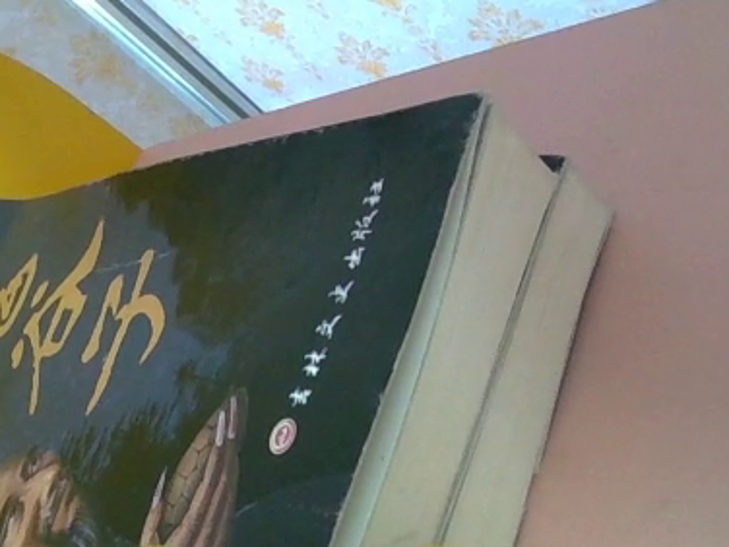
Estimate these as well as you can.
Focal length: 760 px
How far off is point (33, 468) from whoever took this picture (centimeters)? 14.8
How far off is point (578, 103) from whoever took this picture (centimeters)? 15.2
How far off is point (477, 385) from whoever took this picture (centimeters)? 10.2
How far off is point (256, 231) from whoever took this picture (centimeters)? 12.8
